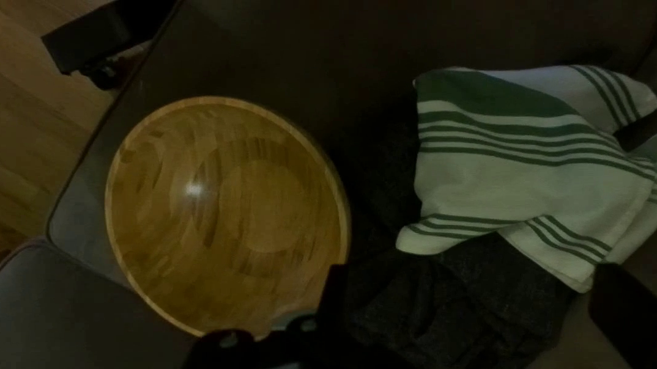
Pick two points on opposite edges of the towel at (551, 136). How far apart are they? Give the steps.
True span: about 25.7 cm
Endpoints: (536, 262), (560, 66)
Span in pixels = sqrt((560 - 536)^2 + (262 - 66)^2) = 197 px
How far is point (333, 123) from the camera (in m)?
0.591
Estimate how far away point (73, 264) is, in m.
0.649
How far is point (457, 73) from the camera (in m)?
0.538
